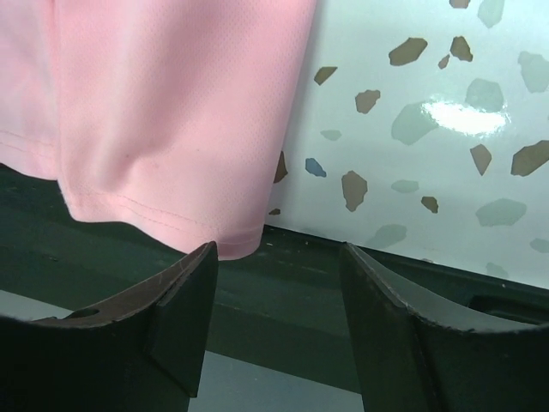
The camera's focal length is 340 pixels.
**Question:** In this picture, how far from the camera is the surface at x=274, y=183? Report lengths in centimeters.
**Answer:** Approx. 16.8 cm

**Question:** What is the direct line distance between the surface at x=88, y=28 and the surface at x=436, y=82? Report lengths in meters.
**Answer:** Approx. 0.145 m

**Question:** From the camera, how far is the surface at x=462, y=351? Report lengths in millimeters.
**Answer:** Approx. 50 mm

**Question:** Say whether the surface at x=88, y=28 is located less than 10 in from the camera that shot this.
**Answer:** Yep

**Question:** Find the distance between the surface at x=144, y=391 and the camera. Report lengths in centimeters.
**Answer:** Approx. 7.1 cm

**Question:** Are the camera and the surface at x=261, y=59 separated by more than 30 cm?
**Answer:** Nope

